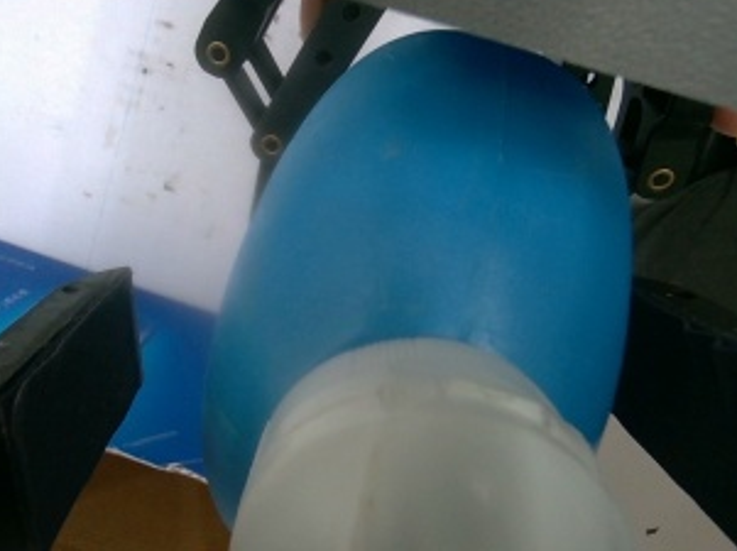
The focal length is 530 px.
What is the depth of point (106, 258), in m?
0.382
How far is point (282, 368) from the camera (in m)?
0.077
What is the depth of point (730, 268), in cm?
44.6
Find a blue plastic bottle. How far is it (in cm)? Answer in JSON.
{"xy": [439, 226], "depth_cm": 7.4}
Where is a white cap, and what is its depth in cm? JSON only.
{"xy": [419, 454], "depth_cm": 5.2}
